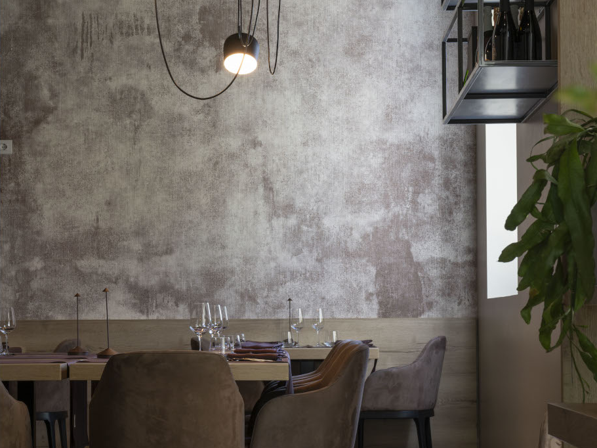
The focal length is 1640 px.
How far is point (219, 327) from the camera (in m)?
7.311
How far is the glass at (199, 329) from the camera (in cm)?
650.3
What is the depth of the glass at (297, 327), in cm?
914.0
